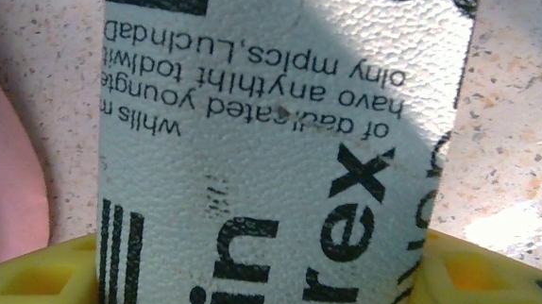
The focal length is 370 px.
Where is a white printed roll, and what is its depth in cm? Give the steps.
Location: (291, 15)
Edges: (101, 98), (455, 106)
Size in the image = √((455 - 101)² + (106 - 98)²) = 354 px
Physical size ≈ 5.5 cm
Distance = focal length × physical size / size in the image = 370 × 5.5 / 354 = 5.7 cm
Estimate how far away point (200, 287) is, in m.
0.06
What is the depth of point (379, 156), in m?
0.06
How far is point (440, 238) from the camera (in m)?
0.08
